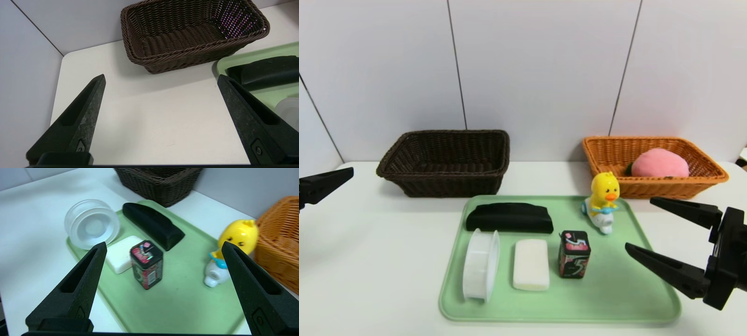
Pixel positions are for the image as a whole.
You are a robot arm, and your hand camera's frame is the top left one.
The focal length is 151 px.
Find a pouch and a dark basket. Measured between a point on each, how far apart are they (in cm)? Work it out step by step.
Pouch: pixel (266, 72), depth: about 31.3 cm
Dark basket: pixel (191, 35), depth: about 43.9 cm
Difference across the image: about 16.9 cm
Depth difference = 43.9 - 31.3 = 12.6 cm
Distance = sqrt(difference across the image^2 + depth difference^2) = sqrt(16.9^2 + 12.6^2) = 21.1 cm
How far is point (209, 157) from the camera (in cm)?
28.3
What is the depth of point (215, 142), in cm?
29.4
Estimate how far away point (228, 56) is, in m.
0.374
